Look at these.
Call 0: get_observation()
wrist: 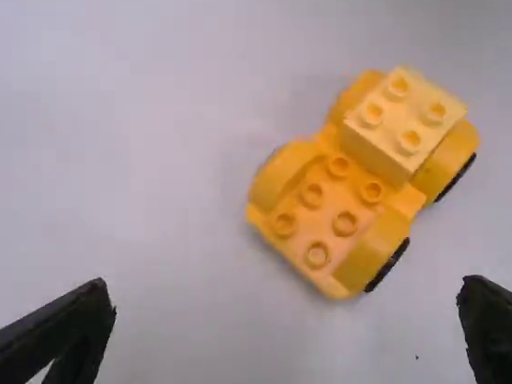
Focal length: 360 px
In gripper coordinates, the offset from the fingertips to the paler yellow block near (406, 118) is 5 centimeters right, 3 centimeters up and 6 centimeters forward.
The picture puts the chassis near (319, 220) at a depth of 14 centimeters.
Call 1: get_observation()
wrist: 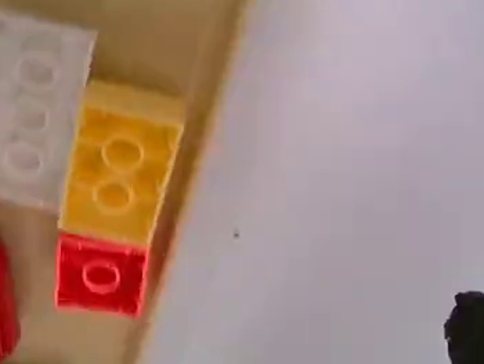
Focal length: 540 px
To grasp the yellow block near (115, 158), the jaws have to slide left.
